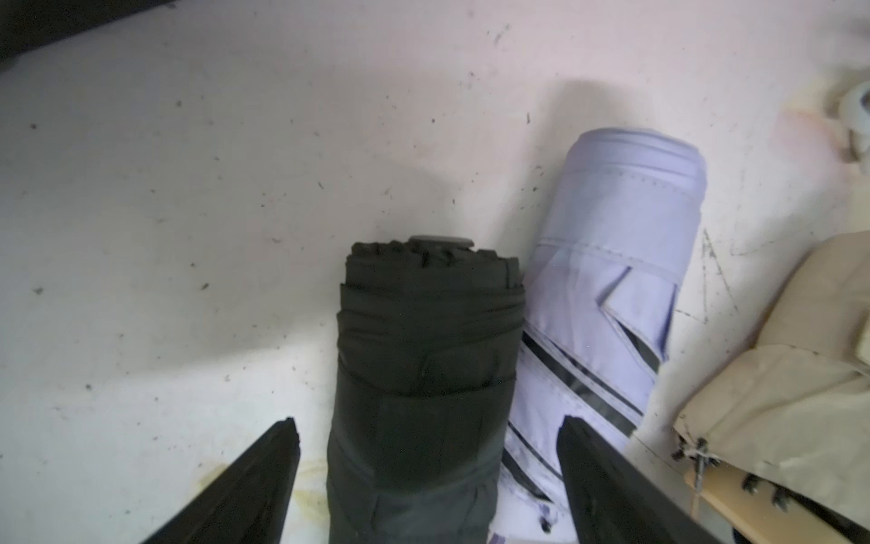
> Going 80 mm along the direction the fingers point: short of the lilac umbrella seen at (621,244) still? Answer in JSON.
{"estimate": false}
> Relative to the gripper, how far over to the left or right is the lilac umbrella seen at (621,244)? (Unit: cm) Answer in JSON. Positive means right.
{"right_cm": 6.9}
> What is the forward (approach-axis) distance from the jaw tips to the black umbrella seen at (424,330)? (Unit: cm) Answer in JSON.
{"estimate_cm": 0.7}
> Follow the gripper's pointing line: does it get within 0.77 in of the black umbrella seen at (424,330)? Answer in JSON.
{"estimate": false}
